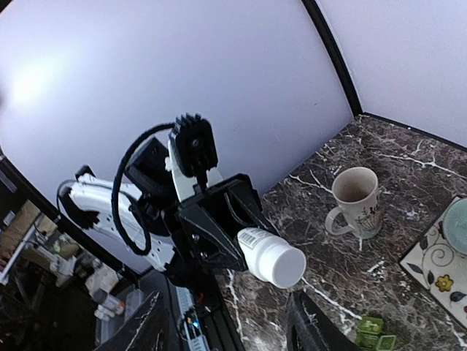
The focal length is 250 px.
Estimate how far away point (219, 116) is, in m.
0.698
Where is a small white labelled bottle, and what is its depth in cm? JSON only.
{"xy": [276, 262], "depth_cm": 14.9}
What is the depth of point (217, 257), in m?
0.222
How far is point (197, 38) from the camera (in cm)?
59.7
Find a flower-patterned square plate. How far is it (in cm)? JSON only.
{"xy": [432, 261], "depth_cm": 33.6}
